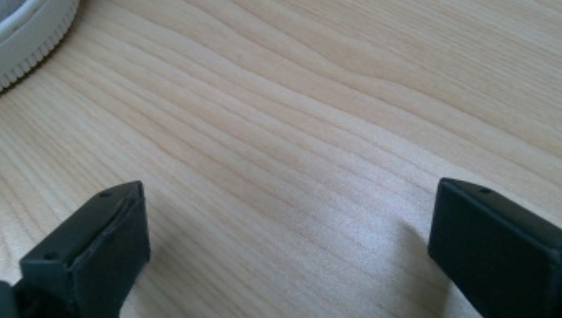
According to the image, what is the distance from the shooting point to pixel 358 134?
0.401 feet

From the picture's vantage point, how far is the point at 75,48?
137 mm

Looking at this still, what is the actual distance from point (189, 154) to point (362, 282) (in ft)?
0.21

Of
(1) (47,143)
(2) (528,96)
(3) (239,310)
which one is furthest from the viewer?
(2) (528,96)

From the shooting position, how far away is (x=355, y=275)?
0.321 ft

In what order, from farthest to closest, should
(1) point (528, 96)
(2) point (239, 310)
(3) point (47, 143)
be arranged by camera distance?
(1) point (528, 96), (3) point (47, 143), (2) point (239, 310)

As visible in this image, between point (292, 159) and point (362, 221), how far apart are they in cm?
2.9

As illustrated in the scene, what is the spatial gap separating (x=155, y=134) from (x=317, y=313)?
75 millimetres

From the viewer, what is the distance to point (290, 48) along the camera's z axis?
5.60 inches

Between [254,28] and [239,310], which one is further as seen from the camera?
[254,28]

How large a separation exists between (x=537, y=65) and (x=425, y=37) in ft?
0.14

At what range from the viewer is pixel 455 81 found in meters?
0.14

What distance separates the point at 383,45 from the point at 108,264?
126 millimetres

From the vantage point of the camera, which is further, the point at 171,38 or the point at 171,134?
the point at 171,38

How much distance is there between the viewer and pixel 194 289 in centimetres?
9.3

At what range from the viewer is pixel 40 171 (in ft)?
0.36

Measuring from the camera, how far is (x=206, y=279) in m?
0.10

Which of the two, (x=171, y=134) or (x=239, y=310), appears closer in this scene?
(x=239, y=310)

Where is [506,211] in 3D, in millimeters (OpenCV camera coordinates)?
(43, 10, 70)

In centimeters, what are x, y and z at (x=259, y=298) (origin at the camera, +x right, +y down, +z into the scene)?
(-0.6, 3.7, 9.3)

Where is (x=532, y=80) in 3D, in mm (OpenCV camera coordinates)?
(93, -29, 139)

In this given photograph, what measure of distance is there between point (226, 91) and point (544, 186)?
107 millimetres

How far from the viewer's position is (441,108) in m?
0.13
